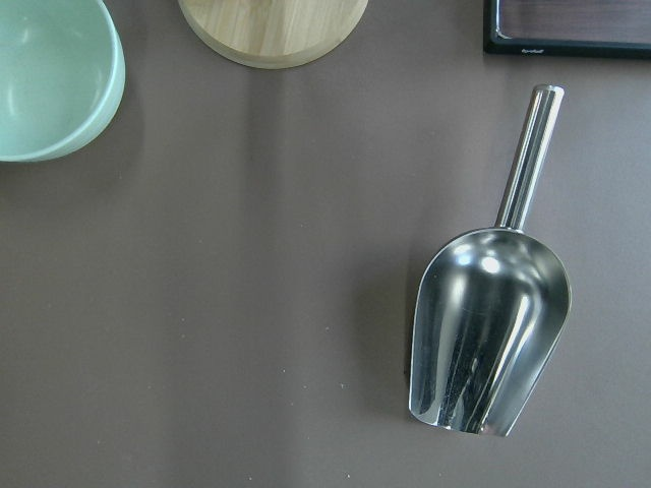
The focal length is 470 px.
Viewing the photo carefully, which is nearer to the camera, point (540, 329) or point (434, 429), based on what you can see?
point (540, 329)

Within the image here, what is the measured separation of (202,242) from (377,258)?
0.130 metres

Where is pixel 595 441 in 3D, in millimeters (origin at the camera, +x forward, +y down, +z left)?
(335, 143, -192)

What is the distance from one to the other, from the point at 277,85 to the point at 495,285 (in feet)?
0.705

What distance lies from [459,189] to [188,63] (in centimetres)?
22.5

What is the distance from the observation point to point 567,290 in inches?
11.86

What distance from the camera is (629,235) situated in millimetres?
344

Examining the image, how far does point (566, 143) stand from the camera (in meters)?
0.349

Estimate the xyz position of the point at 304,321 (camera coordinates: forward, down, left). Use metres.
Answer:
(0.344, 0.058, 0.016)

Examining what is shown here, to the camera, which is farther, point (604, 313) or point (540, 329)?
point (604, 313)

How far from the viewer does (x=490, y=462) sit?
335mm

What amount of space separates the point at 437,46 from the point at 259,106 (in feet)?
0.465

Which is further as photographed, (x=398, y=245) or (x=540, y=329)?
(x=398, y=245)

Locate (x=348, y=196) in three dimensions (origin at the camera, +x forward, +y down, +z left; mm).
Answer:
(349, -34, -16)

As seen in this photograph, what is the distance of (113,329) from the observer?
0.345 metres

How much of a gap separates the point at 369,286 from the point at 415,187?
0.265 ft

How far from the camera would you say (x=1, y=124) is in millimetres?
335

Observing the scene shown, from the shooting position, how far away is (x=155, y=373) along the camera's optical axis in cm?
34.2

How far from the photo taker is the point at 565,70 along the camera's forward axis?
0.353 meters

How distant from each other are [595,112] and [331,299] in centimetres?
24.2

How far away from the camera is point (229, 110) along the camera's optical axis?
35.4 cm
